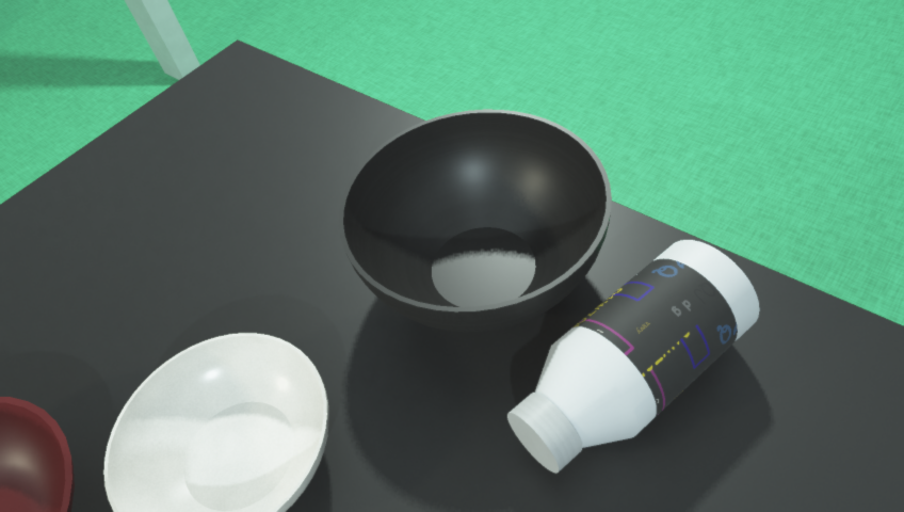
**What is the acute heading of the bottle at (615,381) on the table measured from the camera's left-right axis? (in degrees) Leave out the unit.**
39

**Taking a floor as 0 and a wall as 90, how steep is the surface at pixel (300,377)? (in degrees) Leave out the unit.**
50

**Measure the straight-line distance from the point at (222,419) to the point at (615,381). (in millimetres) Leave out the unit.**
187

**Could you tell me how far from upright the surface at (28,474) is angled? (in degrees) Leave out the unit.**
64

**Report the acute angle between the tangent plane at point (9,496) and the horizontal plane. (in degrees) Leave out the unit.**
0

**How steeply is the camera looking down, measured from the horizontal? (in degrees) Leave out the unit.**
51

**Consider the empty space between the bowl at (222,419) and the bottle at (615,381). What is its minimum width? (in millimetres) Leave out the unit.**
77

